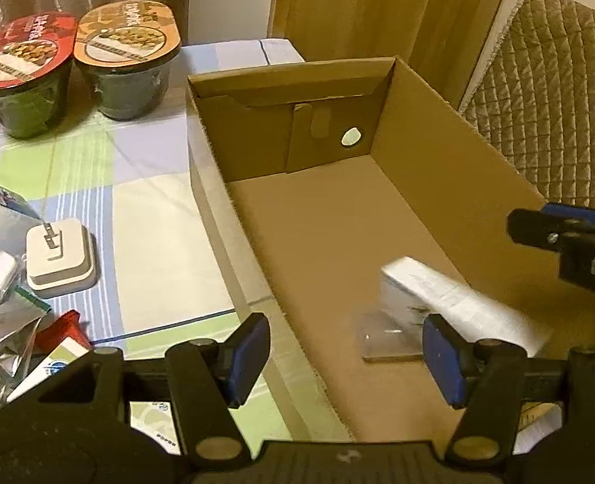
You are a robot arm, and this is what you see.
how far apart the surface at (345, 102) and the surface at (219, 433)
38.5 centimeters.
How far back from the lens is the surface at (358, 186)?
45.4 centimeters.
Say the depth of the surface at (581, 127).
58.7 centimeters.
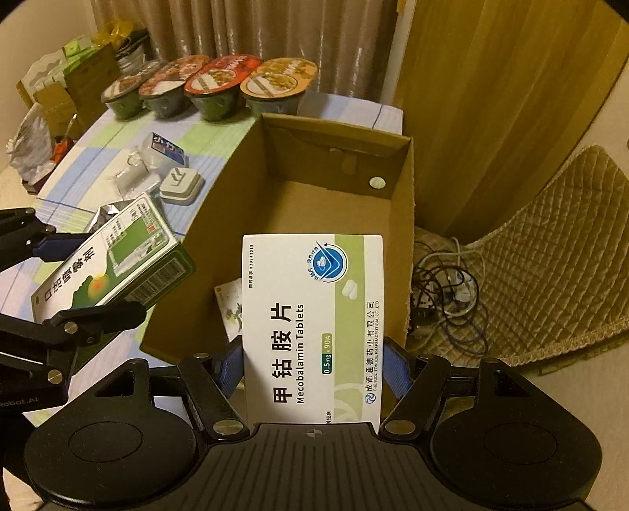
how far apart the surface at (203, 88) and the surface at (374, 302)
56.9 centimeters.
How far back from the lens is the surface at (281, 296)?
11.2 centimeters.
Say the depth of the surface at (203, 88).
47.5 centimeters.
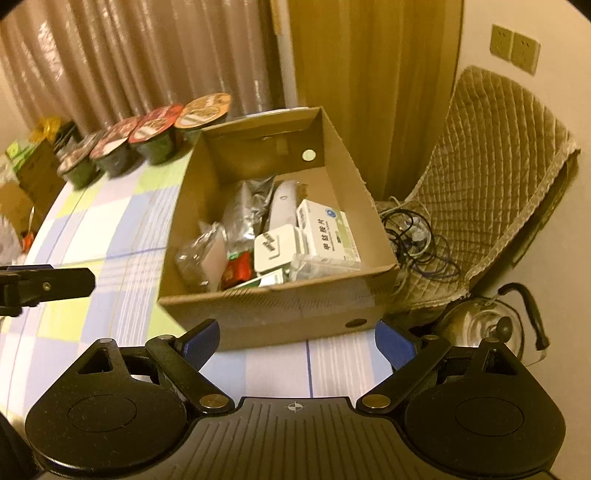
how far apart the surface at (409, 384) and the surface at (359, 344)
25.9 centimeters.
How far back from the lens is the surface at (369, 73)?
61.2 centimeters.
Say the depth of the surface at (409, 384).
5.9 centimeters.
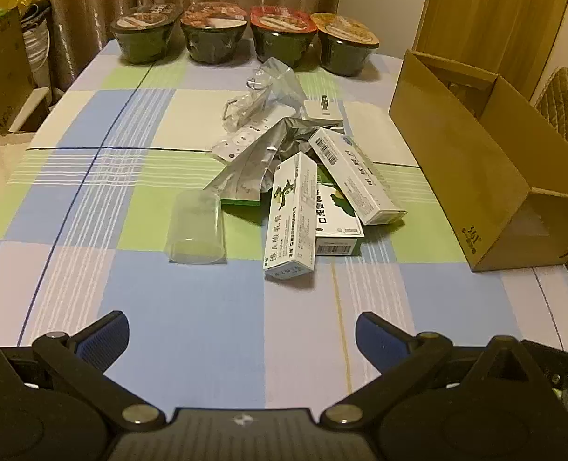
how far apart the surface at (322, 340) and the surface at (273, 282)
7.3 centimeters.
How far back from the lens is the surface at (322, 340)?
29.2 centimeters.
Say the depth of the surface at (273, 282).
32.4 centimeters.
